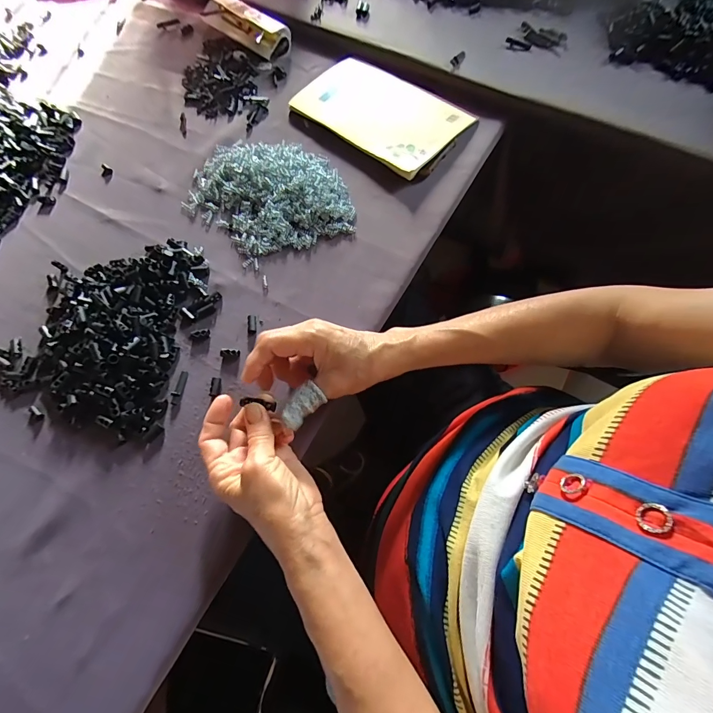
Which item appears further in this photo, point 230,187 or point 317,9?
point 317,9

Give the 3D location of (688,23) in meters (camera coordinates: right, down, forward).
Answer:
(0.437, -0.441, 0.484)

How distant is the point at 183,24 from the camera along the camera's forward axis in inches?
22.26

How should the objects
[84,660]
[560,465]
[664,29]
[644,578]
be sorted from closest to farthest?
[644,578]
[560,465]
[84,660]
[664,29]

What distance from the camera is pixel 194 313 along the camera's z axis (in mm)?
381

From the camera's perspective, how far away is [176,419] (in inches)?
13.71

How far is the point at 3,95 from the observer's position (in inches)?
20.25

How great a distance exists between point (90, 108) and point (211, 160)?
226 mm

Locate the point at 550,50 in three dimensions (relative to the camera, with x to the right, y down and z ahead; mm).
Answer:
(263, -417, 495)

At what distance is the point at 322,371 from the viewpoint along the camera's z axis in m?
0.298

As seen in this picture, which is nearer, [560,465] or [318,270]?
[560,465]

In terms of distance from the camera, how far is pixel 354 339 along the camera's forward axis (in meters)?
0.304

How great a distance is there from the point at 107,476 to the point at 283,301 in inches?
9.12

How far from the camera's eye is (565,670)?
0.165 meters

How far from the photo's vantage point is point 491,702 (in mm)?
228

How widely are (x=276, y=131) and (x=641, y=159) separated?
0.455 m

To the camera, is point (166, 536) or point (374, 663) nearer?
point (374, 663)

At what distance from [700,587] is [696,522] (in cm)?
2.8

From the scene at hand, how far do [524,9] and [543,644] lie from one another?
75.5cm

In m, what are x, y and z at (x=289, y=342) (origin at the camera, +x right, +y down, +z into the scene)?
(-0.053, -0.011, 0.288)

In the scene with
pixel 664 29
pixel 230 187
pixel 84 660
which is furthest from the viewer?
pixel 664 29

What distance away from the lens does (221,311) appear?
38.7cm

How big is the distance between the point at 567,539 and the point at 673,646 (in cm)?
5.6
